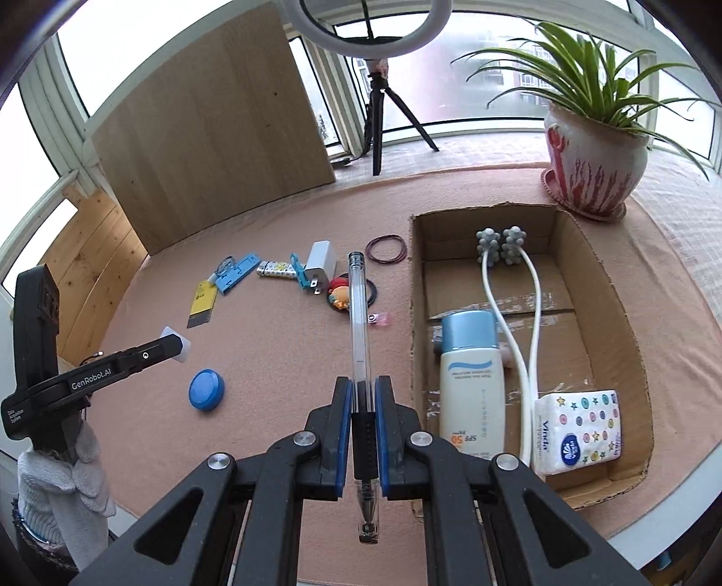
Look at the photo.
pixel (131, 261) depth beyond the sunscreen bottle at (472, 378) (centimeters): 39
depth of the tissue pack at (579, 432) (centimeters): 13
the white massager at (501, 238) z distance from camera (centimeters): 26
pixel (326, 201) camera distance (centimeters): 45
distance pixel (257, 358) to the pink cloth at (280, 342) (centimeters): 3
nearer the camera, pixel (128, 389) or pixel (188, 425): pixel (188, 425)
which nearer pixel (257, 358) or pixel (566, 281): pixel (566, 281)
the pink cloth at (280, 342) camera depth (centimeters): 30
